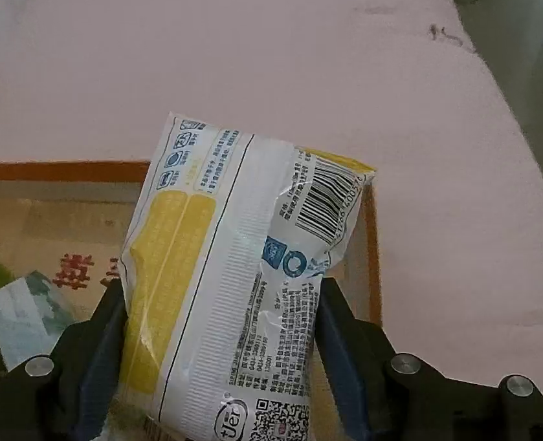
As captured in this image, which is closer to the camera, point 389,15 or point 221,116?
point 221,116

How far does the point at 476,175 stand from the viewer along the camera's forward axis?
20.9 cm

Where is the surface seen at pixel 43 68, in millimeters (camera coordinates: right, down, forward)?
(-203, -135, 297)

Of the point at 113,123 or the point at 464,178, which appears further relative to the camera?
the point at 113,123

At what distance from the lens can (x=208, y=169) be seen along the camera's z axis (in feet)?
0.385

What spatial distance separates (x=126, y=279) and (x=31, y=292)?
45 millimetres

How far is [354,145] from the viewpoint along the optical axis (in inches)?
8.86

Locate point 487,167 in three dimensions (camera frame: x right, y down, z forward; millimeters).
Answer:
(129, -28, 212)

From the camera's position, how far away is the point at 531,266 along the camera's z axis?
0.581ft

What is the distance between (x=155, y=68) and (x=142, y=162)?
13.7 centimetres

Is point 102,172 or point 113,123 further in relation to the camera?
point 113,123

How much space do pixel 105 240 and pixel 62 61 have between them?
209 mm

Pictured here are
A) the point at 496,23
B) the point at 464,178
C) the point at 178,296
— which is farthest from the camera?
the point at 496,23

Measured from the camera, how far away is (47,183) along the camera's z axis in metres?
0.192

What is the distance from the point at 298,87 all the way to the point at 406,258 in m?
0.136

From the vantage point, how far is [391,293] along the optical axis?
0.577 ft

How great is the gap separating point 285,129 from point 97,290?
0.456 feet

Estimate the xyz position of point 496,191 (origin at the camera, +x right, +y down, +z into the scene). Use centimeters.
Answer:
(12.9, -1.4, 20.3)

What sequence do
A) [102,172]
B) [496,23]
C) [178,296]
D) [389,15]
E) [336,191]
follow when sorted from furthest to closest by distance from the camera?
[496,23], [389,15], [102,172], [336,191], [178,296]

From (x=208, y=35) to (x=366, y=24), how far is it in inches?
5.19

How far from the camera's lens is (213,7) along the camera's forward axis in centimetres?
32.3

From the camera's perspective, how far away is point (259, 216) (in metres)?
0.109

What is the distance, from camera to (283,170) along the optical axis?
12.0 cm
